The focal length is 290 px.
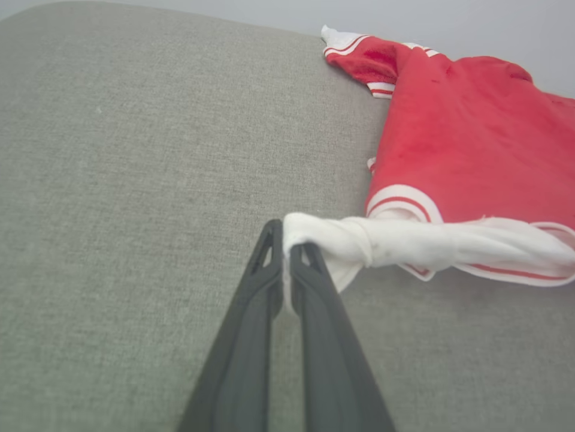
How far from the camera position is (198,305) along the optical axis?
0.480 ft

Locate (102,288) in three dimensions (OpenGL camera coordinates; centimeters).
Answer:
(-8.9, -3.5, -14.4)

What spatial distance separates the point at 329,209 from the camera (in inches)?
7.38

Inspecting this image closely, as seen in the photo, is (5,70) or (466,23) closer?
(5,70)

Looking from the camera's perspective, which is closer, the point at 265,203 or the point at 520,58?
the point at 265,203

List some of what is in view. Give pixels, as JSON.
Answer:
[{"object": "garment", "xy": [514, 156]}]

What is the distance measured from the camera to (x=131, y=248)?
157 millimetres

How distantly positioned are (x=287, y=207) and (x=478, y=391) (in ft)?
0.466

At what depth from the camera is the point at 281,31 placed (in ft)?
1.218

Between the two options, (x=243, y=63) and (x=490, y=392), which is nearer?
(x=490, y=392)

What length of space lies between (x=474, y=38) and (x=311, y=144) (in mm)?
534

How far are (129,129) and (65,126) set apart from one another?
0.043m

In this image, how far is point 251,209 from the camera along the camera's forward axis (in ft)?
0.588

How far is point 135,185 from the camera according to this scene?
17.9cm

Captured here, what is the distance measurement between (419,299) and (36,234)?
0.210 metres

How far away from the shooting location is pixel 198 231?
166 millimetres

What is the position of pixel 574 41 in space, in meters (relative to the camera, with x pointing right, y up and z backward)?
(0.552, 0.336, -0.508)

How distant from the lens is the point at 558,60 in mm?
539
